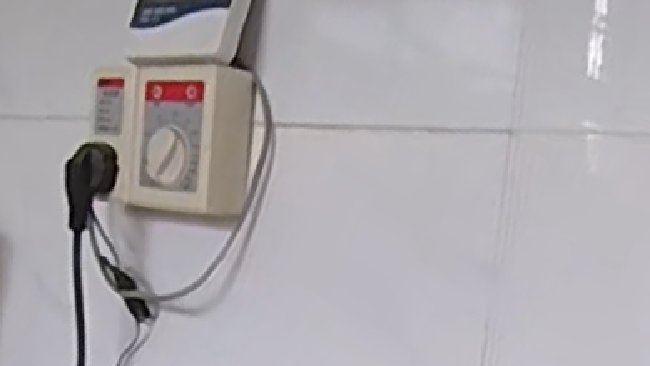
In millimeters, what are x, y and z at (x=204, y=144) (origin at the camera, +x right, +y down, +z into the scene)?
(-76, -24, 618)

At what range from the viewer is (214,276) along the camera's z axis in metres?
0.636

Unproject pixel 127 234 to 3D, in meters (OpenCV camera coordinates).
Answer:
(-0.143, 0.038, 0.708)

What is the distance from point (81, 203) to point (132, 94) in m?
0.081

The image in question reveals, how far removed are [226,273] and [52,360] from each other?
9.96 inches

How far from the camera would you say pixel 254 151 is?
63.7 cm

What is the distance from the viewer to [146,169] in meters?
0.644

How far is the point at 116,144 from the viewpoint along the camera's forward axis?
665mm

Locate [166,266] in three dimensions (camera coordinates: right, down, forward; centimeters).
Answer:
(-11.3, 5.9, 69.3)

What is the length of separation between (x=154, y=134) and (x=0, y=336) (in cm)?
29.0

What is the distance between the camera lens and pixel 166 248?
69.5cm

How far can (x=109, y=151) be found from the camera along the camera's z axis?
66.3 centimetres

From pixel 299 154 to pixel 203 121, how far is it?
0.064 metres

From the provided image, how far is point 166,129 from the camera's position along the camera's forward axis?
2.076ft

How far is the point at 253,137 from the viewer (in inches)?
25.03
